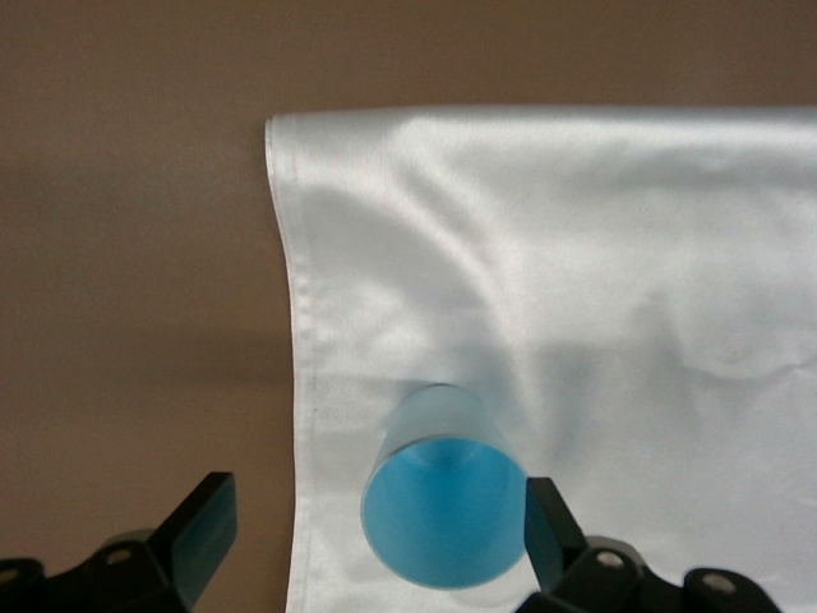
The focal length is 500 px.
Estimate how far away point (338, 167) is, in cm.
24.8
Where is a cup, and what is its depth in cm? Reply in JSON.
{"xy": [446, 517], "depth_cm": 25.6}
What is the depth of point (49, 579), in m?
0.103
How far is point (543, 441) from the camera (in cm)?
29.1
